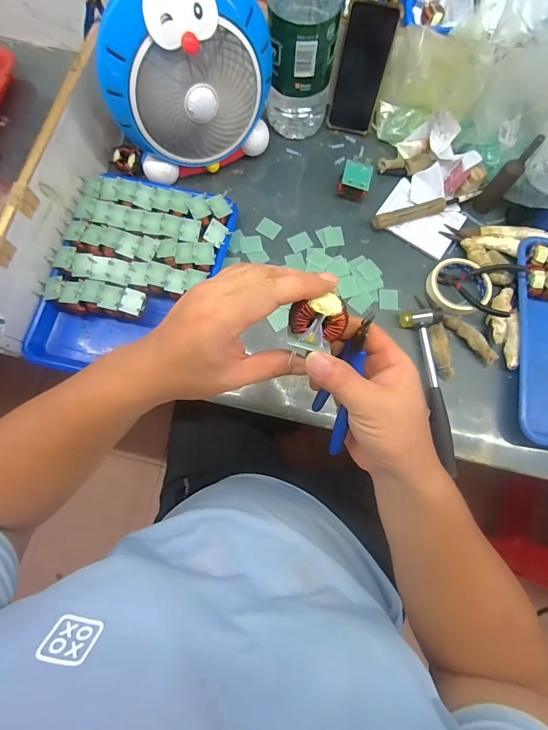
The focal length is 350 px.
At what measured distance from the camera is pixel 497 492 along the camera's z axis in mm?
1153

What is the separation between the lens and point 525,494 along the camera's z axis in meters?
1.096

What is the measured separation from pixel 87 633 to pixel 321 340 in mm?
245

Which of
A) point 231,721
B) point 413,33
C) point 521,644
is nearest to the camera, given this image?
point 231,721

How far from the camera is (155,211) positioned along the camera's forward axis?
21.83 inches

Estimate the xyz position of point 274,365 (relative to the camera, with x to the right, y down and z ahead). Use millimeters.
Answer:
(0, 1, 273)

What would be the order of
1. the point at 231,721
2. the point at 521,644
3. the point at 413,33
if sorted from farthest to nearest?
the point at 413,33
the point at 521,644
the point at 231,721

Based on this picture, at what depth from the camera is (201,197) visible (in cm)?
55.2

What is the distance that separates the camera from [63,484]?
334 millimetres

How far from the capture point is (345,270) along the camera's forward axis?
0.572m

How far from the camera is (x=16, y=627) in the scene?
8.75 inches

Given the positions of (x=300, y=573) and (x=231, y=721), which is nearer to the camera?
(x=231, y=721)

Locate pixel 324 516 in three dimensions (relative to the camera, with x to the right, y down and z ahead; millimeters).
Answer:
(66, 199, 461)

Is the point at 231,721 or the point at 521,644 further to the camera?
the point at 521,644

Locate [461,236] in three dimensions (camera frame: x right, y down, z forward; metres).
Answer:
(0.314, -0.215, 0.587)

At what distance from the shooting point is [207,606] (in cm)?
27.0

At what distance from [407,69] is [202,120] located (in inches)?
12.81

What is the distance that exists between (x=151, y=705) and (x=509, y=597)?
0.293 m

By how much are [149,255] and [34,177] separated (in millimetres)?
169

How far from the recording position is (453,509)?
0.934ft

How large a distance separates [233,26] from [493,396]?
24.26 inches

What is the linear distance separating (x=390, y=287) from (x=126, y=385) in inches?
17.96

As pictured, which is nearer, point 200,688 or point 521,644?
point 200,688
